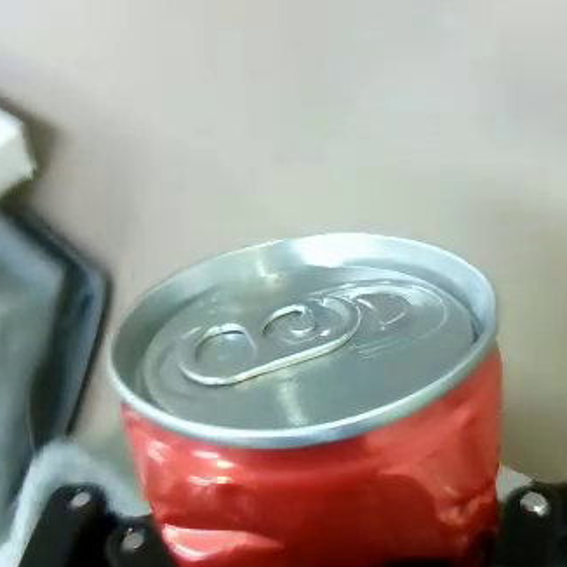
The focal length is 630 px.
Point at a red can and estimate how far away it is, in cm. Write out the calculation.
Pixel: (306, 381)
Opposite edges: (132, 452), (498, 429)
Span in the image = sqrt((498 - 132)**2 + (452 - 429)**2) = 367 px
True span ~ 6.8 cm
Distance from the camera = focal length * true span / span in the image = 630 * 6.8 / 367 = 11.7 cm
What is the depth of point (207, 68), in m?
0.26
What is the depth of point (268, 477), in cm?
9.8
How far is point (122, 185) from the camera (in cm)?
29.1
